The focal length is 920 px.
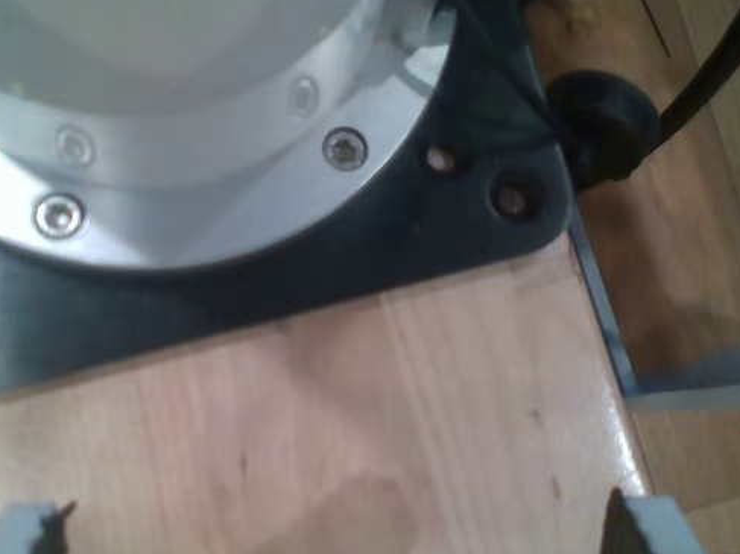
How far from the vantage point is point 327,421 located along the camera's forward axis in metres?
0.187

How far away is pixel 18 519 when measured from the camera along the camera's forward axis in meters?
0.119

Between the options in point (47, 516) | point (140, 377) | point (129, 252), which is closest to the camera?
point (47, 516)

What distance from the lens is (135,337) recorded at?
0.539ft

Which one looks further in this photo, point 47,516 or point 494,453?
point 494,453

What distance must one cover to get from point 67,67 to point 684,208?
97.3cm

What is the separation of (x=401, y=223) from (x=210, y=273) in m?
0.037

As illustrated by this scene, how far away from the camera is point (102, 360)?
181 millimetres

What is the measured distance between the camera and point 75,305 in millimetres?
168

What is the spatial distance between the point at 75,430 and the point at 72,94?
0.328 feet

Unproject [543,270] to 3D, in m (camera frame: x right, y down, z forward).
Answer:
(0.037, -0.001, 0.198)

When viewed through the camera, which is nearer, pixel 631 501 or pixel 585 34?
pixel 631 501

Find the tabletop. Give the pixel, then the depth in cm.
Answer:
(376,418), 18.9 cm

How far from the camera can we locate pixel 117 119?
4.10 inches

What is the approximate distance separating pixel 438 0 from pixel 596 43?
0.945 m

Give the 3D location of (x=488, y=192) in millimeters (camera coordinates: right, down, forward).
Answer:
(25, -18, 194)

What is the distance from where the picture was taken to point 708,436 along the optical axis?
951 mm

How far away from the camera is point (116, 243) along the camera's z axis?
0.515 feet
